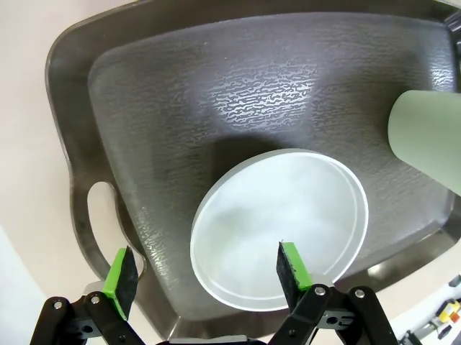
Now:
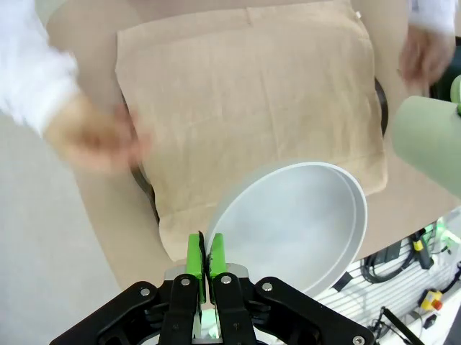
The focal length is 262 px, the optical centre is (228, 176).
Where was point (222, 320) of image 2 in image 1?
on the gripper
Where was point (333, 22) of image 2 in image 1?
out of view
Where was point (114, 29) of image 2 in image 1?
out of view
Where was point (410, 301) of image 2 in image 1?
[429, 314]
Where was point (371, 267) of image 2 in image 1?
hidden
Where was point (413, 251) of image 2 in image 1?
hidden
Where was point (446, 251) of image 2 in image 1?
out of view
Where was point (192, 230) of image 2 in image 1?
hidden
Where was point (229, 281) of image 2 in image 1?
on the gripper
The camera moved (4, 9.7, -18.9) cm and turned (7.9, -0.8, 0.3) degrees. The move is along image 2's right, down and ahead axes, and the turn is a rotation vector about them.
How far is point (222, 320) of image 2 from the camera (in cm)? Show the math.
In image 1: it moves with the camera, so can't triangulate
Estimated depth ≈ 8.0 cm
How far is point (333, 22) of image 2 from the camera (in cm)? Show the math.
In image 1: out of view, so can't triangulate
Estimated depth ≈ 35.7 cm
